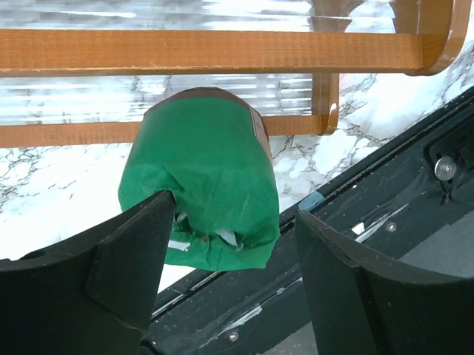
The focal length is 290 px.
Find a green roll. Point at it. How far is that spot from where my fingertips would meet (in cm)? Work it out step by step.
Where the fingertips would meet: pixel (226, 217), depth ≈ 14.9 cm
Green roll: pixel (201, 147), depth ≈ 16.6 cm
Forward = object depth - fingertip depth = 16.6 - 14.9 = 1.7 cm
Right of the fingertips ≈ -1.5 cm
Down from the fingertips ≈ -3.8 cm
Distance = √(forward² + right² + down²) = √(1.7² + (-1.5)² + (-3.8)²) = 4.4 cm
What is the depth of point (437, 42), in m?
0.16
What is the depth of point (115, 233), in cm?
9.5
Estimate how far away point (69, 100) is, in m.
0.28
